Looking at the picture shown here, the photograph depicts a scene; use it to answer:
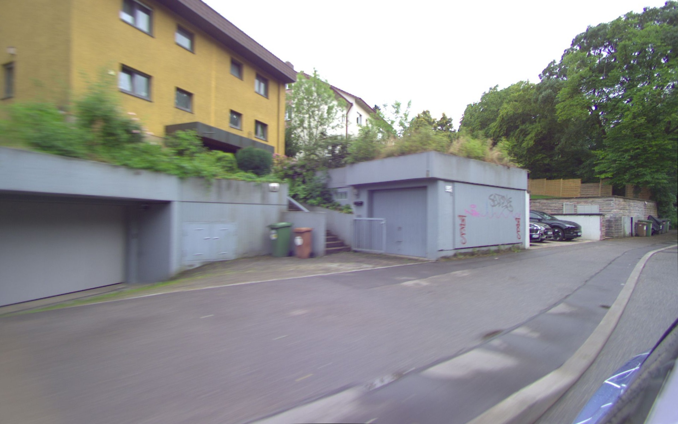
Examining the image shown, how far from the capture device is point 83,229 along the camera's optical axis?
29.4 ft

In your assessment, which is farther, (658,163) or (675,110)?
(675,110)

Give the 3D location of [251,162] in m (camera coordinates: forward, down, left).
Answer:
(11.99, -1.49, 2.83)

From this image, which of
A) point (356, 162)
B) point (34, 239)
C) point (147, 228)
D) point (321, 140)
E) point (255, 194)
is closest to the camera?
point (34, 239)

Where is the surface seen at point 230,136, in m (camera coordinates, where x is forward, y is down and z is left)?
(15.52, -3.05, 4.59)

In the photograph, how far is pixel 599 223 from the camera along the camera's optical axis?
62.3ft

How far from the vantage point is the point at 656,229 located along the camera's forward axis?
22969mm

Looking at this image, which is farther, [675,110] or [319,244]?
[675,110]

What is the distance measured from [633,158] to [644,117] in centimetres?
339

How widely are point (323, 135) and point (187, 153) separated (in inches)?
230

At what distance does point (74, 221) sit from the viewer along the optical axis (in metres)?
8.74

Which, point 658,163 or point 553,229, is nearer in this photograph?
point 553,229

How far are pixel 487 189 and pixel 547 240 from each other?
838 centimetres

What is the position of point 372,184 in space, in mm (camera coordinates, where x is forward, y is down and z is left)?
(12242, -770, -1325)

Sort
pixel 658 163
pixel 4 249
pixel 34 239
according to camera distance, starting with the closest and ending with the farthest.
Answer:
1. pixel 4 249
2. pixel 34 239
3. pixel 658 163

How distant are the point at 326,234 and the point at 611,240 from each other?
1524cm

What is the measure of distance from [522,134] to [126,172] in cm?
3832

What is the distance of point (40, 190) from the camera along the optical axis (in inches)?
262

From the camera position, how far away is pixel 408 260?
992 cm

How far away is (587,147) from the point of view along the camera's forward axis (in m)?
34.8

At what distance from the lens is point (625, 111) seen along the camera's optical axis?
2497 centimetres

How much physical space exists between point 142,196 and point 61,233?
1947 millimetres

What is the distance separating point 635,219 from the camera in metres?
22.6
